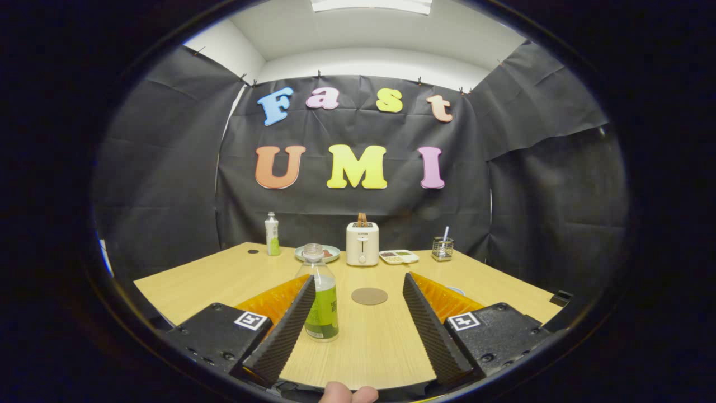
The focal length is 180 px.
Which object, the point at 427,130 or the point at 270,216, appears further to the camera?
the point at 427,130

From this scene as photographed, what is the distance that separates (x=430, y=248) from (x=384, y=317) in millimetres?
743

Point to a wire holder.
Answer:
(443,248)

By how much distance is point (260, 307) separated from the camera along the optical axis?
0.080 meters

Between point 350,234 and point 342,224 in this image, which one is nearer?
point 350,234

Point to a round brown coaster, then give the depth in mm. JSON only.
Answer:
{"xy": [368, 296], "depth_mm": 389}

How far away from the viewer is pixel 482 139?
95.9 cm

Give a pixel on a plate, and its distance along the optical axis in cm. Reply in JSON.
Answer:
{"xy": [332, 251], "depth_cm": 78.8}

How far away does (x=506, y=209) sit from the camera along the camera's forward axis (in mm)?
813

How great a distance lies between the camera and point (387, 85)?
971 mm

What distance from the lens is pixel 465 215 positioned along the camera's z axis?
96.6cm

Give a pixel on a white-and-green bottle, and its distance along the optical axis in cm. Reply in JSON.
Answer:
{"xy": [272, 234], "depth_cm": 67.5}

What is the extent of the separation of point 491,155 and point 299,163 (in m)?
1.194

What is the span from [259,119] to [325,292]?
122.6 centimetres

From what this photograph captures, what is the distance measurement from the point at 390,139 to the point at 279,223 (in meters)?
0.831

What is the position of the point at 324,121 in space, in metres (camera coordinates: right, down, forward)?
(-0.235, -0.575, 0.961)

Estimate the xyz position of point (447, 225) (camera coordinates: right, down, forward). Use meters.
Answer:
(0.491, 0.139, 0.967)

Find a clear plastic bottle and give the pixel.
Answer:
[323, 305]

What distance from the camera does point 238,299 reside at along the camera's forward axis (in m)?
0.283

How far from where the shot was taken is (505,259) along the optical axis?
2.503ft

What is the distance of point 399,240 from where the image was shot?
952mm

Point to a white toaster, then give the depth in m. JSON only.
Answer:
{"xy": [362, 243], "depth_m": 0.629}
